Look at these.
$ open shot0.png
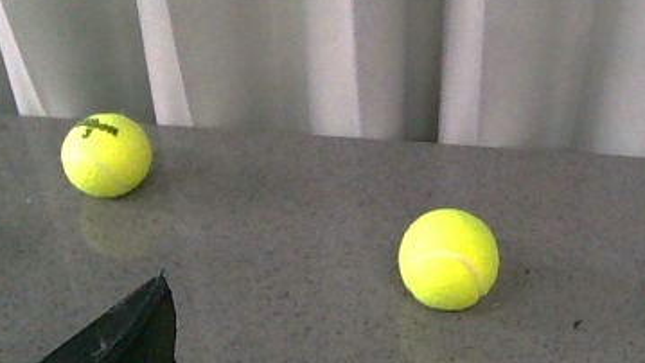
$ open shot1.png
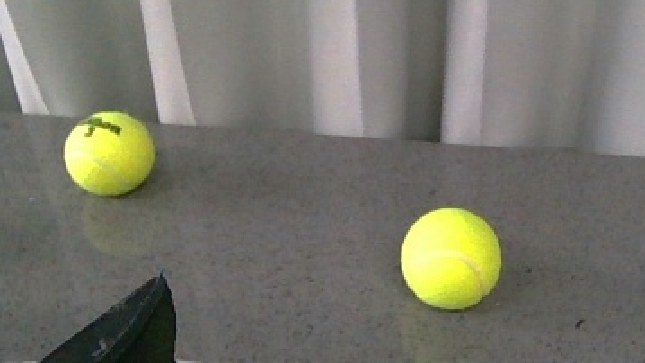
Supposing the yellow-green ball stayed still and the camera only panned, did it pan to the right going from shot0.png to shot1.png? No.
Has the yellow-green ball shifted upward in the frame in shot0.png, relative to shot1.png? Yes.
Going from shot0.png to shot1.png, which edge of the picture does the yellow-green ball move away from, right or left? Left.
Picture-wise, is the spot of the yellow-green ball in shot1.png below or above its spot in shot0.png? Below.
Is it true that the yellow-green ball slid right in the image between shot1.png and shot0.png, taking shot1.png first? No.
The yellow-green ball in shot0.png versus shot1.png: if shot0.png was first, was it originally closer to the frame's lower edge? No.
